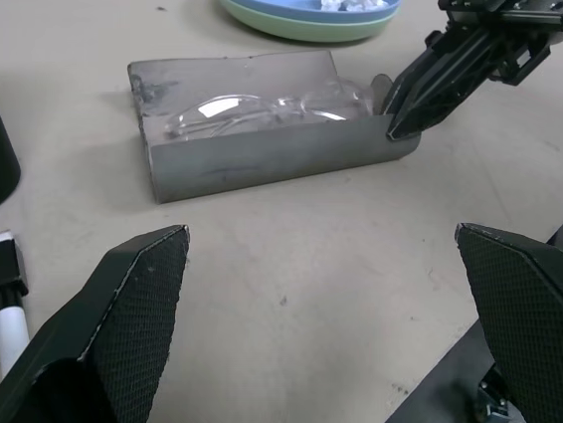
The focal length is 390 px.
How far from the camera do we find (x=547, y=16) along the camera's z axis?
169mm

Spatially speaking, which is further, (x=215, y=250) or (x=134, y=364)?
(x=215, y=250)

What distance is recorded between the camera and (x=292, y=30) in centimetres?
33.8

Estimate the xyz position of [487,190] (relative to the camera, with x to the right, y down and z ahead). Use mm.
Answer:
(125, -13, 233)

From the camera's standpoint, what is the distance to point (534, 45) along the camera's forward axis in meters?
0.203

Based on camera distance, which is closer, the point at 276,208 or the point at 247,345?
the point at 247,345

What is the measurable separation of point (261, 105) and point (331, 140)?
65mm

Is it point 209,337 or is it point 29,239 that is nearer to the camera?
point 209,337

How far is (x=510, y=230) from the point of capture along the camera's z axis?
0.210m

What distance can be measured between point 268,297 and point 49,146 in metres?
0.156

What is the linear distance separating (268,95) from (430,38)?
0.107m

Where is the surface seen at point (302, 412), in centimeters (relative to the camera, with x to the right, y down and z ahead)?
(0.8, 6.9, 13.6)

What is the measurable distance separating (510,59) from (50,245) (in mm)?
247

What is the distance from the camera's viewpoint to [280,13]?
326mm

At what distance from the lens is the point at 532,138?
0.281 m

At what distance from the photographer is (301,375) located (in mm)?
145

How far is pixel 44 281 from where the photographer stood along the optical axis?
0.534ft

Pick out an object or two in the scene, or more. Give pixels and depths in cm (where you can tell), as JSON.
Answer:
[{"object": "clear glasses", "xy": [261, 113]}, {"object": "pale green plate", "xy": [309, 31], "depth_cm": 33.7}]
